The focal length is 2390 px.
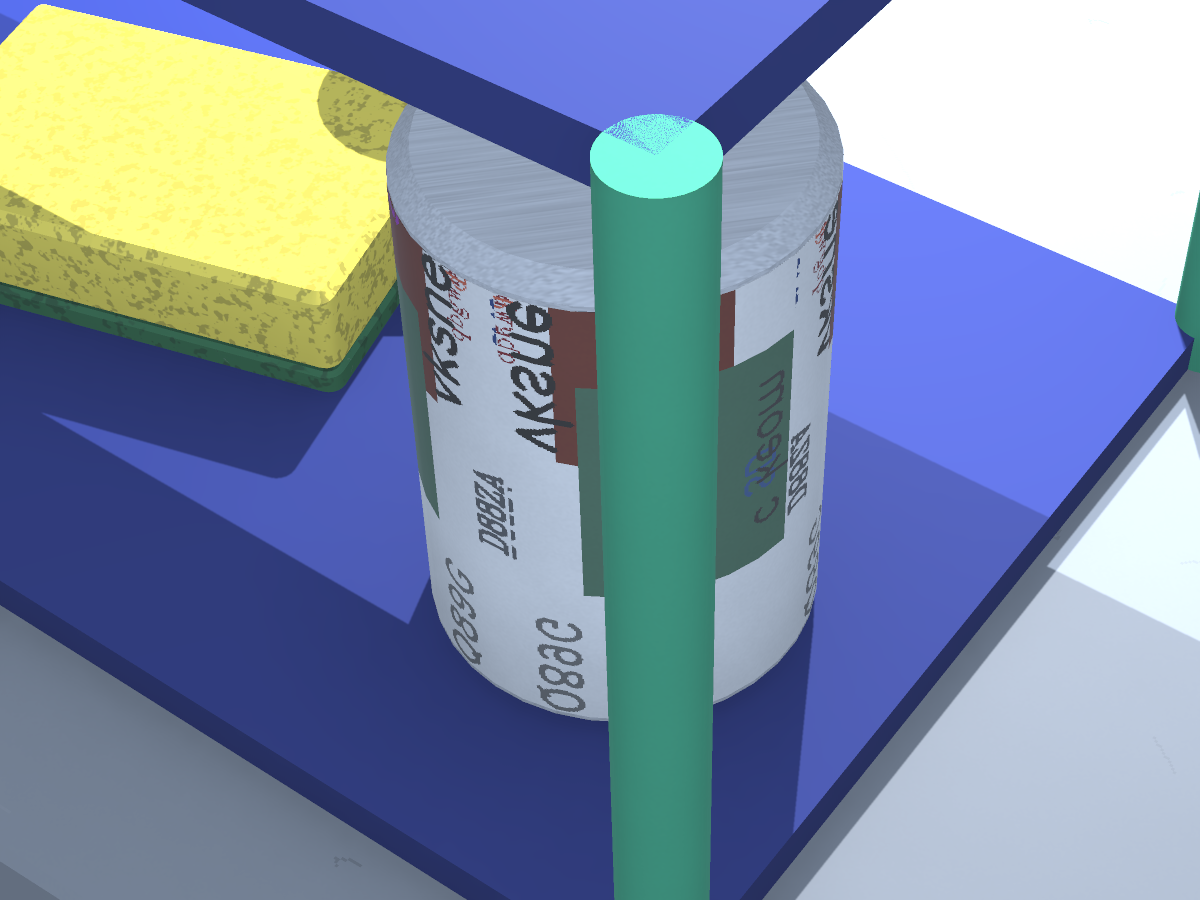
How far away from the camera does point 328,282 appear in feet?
1.589

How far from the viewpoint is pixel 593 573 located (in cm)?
40.6

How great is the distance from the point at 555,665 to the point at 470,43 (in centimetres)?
16.5

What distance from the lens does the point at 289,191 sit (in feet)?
1.655

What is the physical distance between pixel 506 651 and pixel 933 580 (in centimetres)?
8.8

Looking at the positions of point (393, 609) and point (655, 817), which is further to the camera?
point (393, 609)

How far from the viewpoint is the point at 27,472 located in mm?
488

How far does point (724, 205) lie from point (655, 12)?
3.28 inches

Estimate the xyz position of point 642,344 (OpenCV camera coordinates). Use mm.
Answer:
(5, -12, 282)

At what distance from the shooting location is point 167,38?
543 mm

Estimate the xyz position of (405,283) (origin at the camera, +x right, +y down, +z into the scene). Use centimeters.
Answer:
(-3.2, -2.7, 38.9)

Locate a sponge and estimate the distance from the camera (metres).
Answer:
[195, 196], 0.504 metres

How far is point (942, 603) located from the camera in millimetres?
458

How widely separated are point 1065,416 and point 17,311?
22.6 cm

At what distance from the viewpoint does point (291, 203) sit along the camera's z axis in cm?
50.2

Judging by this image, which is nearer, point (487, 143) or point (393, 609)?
point (487, 143)

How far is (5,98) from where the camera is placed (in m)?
0.529

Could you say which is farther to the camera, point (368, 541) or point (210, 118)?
point (210, 118)
